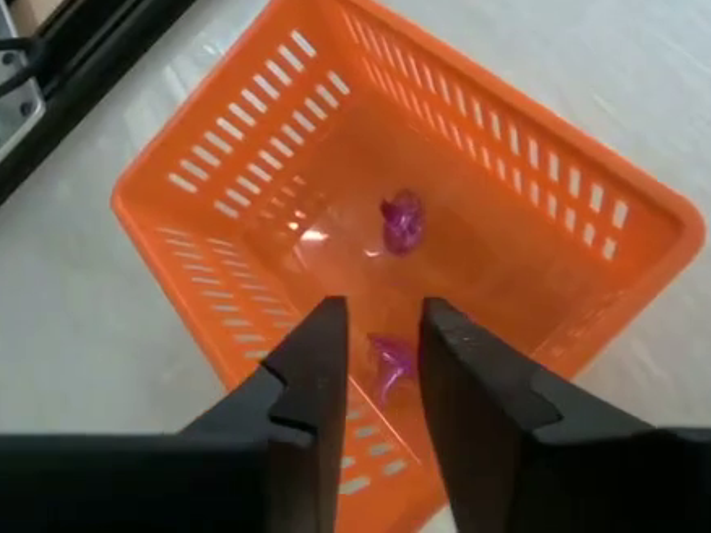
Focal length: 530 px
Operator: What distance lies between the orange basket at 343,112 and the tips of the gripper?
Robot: It's 13.8 centimeters.
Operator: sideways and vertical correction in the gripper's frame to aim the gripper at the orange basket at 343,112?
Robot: It's 1.0 centimeters to the left and 2.7 centimeters up in the gripper's frame.
